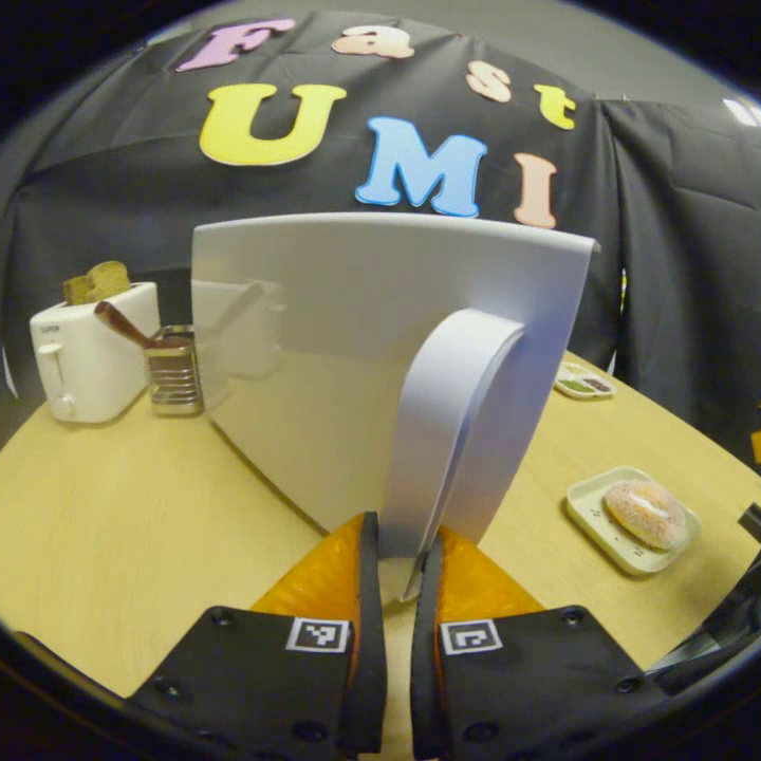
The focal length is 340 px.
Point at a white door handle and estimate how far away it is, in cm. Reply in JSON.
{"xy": [450, 423], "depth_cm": 8.9}
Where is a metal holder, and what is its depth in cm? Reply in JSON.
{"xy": [177, 369], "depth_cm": 35.5}
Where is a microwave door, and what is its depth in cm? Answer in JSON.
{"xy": [356, 318], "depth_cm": 14.1}
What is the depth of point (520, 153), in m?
0.777
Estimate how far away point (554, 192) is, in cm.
87.9
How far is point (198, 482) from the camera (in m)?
0.290
